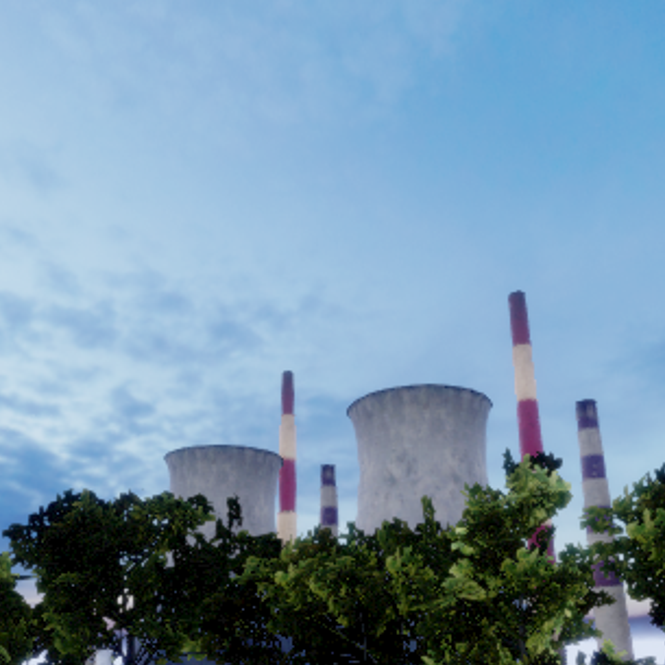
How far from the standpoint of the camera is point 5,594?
2831cm

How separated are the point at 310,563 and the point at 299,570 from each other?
0.89 ft

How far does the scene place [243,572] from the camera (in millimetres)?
22777

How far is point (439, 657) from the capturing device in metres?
11.2

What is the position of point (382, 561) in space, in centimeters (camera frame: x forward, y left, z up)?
(1741, -134, -612)

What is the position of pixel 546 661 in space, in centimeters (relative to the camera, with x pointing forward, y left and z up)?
(1306, -437, -678)

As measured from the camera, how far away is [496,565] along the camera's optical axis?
42.6 ft

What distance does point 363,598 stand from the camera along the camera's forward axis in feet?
46.4

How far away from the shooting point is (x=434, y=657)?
1125 centimetres

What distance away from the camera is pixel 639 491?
14.1 m

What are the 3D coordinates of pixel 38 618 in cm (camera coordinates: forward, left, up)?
(3165, 1373, -1366)

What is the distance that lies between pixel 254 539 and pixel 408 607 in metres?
11.1

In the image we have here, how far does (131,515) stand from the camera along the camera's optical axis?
24.6 metres

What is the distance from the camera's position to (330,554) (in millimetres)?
16200

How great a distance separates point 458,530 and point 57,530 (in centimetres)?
1421

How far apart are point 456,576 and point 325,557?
328 centimetres
